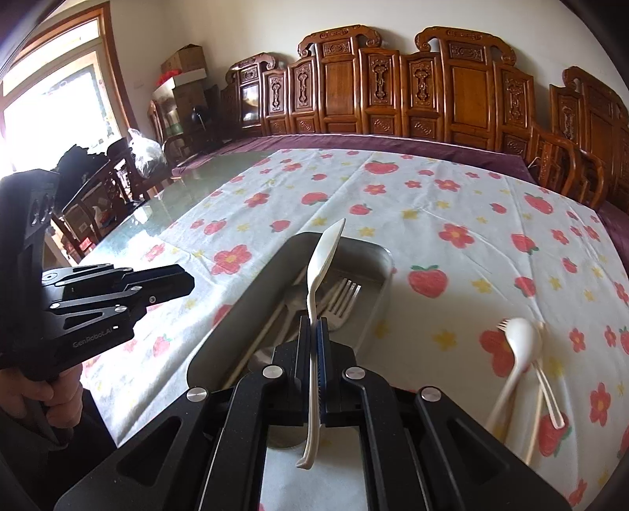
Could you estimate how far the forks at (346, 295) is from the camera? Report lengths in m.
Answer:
0.254 m
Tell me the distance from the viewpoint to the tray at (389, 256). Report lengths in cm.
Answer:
22.8 cm
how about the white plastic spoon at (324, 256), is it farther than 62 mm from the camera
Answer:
Yes
